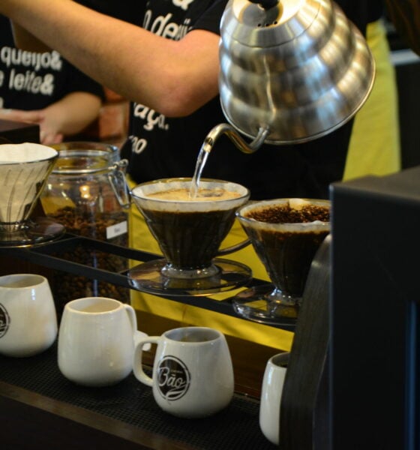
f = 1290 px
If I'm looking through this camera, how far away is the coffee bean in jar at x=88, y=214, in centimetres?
164.5 cm.

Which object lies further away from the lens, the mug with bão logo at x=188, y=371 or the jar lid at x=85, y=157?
The jar lid.

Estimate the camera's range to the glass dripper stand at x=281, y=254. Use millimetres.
1178 mm.

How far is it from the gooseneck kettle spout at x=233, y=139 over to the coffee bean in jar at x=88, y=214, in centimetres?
44.2 cm.

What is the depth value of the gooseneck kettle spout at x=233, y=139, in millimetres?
1246 mm.

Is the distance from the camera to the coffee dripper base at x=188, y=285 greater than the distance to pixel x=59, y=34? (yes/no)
No.

